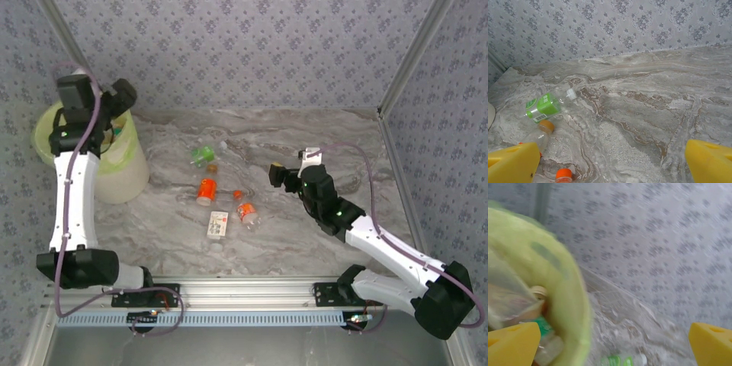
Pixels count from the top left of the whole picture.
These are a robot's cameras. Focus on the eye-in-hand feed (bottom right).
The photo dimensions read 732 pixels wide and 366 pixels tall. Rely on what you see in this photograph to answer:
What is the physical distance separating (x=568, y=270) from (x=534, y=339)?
0.435 feet

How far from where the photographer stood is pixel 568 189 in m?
0.412

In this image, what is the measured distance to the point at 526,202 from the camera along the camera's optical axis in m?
0.414

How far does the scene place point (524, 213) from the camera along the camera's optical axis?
1.428 feet

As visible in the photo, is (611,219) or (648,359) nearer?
(611,219)

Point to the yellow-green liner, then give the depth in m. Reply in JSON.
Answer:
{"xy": [570, 297], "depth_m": 0.210}

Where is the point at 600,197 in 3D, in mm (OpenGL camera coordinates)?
(-30, 208, -403)

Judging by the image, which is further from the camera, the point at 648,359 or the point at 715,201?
the point at 648,359

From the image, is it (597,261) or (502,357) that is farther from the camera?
(597,261)

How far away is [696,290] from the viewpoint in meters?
0.526

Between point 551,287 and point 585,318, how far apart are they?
12.8 centimetres

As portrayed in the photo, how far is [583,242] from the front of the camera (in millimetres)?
533

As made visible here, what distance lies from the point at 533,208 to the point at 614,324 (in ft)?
1.511

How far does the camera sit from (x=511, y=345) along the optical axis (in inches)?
2.74

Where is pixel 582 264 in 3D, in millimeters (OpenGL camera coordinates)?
(-121, 42, -607)

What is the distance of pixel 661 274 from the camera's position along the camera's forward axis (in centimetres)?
52.4

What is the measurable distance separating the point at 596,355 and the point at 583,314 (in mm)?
332

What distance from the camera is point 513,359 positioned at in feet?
0.234
